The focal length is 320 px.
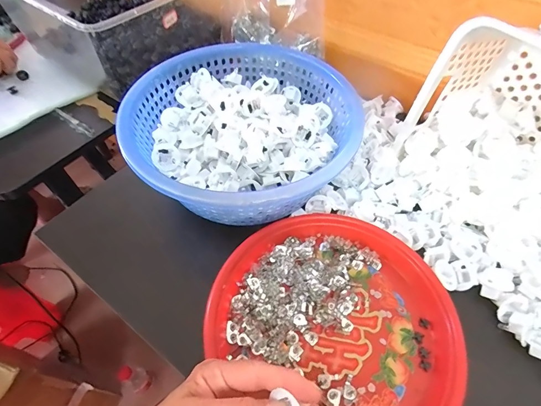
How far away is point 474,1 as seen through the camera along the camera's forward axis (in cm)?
40.1

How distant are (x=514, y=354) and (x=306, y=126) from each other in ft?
1.101

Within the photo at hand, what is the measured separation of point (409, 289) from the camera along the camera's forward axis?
0.355 metres

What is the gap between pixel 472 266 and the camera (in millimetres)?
358

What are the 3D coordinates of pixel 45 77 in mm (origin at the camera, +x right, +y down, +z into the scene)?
(-398, -223, 568)

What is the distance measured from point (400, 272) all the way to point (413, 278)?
0.014 meters

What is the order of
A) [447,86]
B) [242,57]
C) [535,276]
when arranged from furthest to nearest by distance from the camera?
[242,57] > [447,86] > [535,276]

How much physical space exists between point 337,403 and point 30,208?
0.857 metres

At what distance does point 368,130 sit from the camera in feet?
1.584

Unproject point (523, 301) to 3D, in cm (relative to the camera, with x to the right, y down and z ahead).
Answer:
(26.4, 10.3, 33.5)

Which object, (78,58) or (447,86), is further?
(78,58)

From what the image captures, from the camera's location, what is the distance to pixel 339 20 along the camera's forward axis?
0.513m

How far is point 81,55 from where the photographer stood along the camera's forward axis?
58.0 centimetres

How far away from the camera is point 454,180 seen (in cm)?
39.0

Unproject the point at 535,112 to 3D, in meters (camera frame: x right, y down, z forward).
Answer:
(0.320, -0.110, 0.388)

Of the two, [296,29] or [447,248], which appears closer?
[447,248]

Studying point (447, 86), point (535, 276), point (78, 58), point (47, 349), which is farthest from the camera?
point (47, 349)

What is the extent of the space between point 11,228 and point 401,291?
3.044 feet

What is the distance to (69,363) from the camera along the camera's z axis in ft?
3.123

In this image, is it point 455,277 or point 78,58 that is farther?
point 78,58

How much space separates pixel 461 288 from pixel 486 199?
0.109m

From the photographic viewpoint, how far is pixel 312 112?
1.385 feet

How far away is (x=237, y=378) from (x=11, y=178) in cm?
44.6
